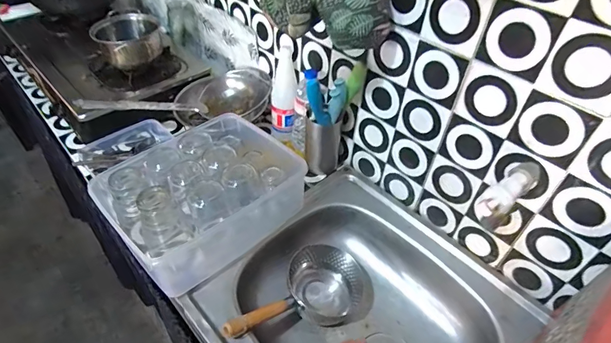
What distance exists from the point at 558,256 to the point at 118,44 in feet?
3.52

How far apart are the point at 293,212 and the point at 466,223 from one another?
360 mm

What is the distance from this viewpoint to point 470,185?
2.368 feet

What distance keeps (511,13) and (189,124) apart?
2.512ft

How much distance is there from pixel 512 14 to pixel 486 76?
0.334 feet

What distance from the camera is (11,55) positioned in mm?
1193

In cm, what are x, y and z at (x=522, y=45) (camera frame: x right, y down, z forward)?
(31.1, -18.1, 53.8)

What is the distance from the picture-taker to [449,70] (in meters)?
0.64

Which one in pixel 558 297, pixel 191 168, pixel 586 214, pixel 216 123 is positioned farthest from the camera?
pixel 216 123

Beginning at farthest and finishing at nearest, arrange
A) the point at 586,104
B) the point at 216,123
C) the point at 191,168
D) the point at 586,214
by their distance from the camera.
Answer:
1. the point at 216,123
2. the point at 191,168
3. the point at 586,214
4. the point at 586,104

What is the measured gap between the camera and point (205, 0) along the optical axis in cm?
116.2

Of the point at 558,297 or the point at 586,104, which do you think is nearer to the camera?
the point at 586,104

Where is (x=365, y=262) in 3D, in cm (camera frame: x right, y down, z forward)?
(14.4, 21.8, 89.7)

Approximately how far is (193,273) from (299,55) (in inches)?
21.82

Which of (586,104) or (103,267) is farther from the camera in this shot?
(103,267)

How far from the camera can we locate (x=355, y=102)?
0.84 metres

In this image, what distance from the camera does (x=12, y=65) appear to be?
50.42 inches

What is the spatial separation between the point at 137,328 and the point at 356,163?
116.9 centimetres

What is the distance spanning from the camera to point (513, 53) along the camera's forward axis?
552 mm

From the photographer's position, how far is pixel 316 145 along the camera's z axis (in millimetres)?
925

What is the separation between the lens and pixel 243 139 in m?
0.91

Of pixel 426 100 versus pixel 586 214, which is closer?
pixel 586 214

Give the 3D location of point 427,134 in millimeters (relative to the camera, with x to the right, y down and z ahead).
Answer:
(242, -74, 748)
